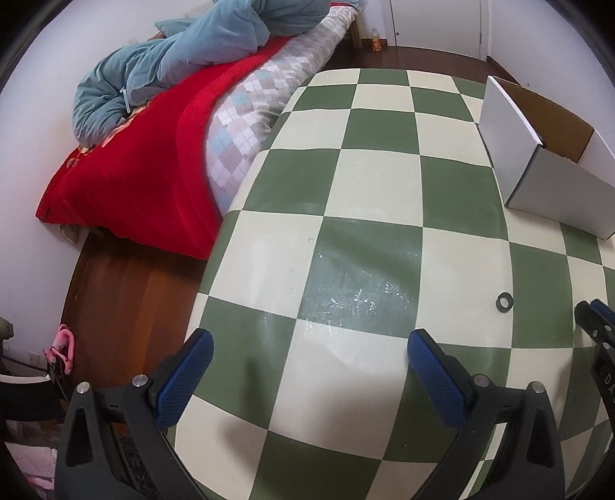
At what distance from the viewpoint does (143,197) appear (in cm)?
36.9

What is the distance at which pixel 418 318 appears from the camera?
0.134 meters

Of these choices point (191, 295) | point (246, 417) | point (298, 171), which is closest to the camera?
point (246, 417)

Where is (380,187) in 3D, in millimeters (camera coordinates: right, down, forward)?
(58, -60, 180)

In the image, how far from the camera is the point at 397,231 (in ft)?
0.527

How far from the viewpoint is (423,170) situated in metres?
0.177

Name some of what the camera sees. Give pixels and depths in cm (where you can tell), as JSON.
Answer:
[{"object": "red blanket", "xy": [127, 184], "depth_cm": 34.6}, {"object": "single ring", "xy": [505, 301]}, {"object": "diamond-patterned quilt", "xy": [246, 127], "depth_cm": 26.6}, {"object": "rumpled blue-grey duvet", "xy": [184, 54]}, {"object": "orange bottle", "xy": [375, 40]}]

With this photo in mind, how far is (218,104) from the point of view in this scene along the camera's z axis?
0.265m

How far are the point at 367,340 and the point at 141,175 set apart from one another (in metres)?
0.431

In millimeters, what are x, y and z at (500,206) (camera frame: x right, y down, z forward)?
(161, -46, 146)

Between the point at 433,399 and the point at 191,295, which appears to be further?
the point at 191,295

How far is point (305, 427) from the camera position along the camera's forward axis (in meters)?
0.121

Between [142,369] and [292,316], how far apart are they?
867mm

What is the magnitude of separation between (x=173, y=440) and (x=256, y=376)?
10.7 cm

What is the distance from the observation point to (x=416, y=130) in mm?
200

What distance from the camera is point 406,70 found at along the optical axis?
0.265 metres

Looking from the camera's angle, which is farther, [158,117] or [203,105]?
[158,117]

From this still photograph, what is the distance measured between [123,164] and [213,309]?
0.375m
